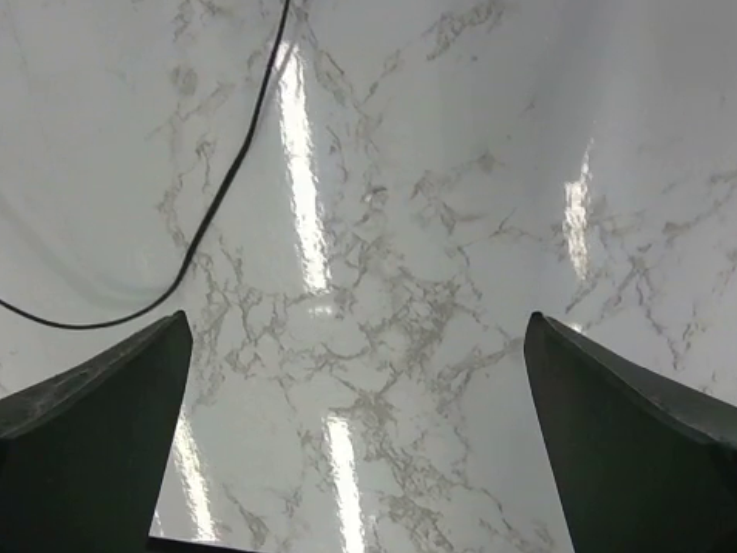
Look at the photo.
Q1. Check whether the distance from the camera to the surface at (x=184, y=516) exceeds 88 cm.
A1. No.

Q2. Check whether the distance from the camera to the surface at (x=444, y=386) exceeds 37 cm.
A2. No.

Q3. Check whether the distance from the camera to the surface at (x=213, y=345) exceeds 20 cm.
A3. Yes.

